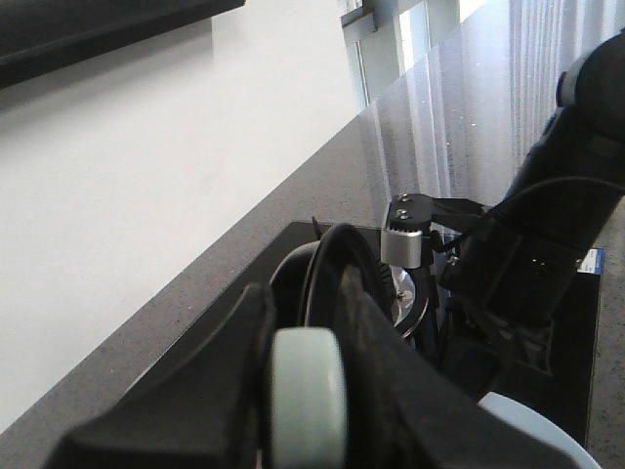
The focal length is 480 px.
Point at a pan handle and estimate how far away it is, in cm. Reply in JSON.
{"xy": [308, 430], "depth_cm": 8.0}
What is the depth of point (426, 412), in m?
0.07
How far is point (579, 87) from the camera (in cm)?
25.5
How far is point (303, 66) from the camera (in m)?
0.89
